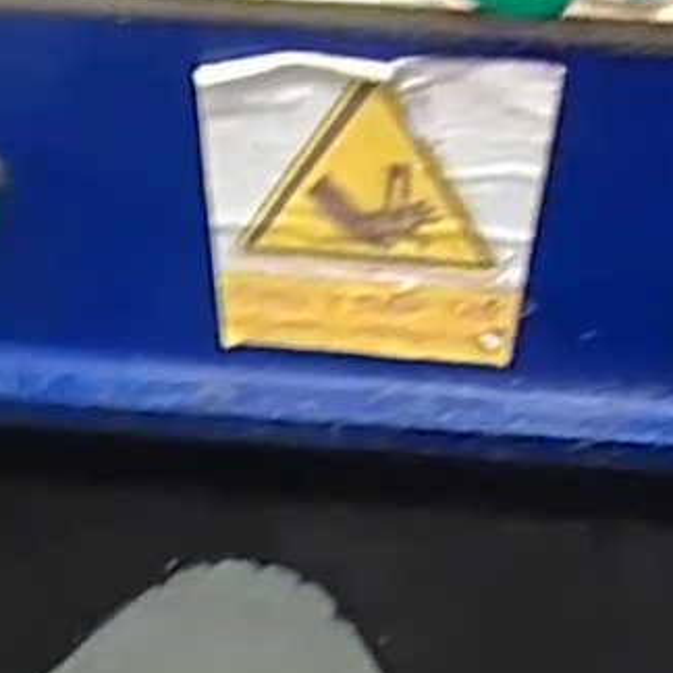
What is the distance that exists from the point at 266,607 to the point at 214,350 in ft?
0.461

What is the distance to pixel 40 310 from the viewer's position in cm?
58.5

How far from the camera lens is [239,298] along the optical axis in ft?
1.854

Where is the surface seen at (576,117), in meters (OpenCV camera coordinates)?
(0.085, -0.078, 0.469)

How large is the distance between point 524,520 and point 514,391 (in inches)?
4.63

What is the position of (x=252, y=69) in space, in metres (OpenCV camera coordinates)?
(-0.029, -0.092, 0.463)

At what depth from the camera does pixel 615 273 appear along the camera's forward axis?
534 mm

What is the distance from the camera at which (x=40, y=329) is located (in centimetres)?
59.3

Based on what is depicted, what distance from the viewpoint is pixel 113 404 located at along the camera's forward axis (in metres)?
0.592

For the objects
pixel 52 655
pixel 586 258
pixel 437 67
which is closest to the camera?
pixel 437 67

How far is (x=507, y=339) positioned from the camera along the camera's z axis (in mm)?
566

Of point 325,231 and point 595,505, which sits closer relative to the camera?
point 325,231

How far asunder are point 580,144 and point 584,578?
269mm

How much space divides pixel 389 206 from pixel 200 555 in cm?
24.5

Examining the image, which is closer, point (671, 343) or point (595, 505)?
point (671, 343)

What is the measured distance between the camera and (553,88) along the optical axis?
17.96 inches

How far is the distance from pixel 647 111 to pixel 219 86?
0.496 ft

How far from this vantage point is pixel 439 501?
0.686 metres

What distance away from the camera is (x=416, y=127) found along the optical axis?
480 millimetres

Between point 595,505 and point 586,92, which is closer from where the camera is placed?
point 586,92

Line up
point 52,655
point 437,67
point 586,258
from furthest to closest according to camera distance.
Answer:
point 52,655, point 586,258, point 437,67

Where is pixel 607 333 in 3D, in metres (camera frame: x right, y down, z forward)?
(0.117, -0.001, 0.562)

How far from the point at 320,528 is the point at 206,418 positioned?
12.1 centimetres
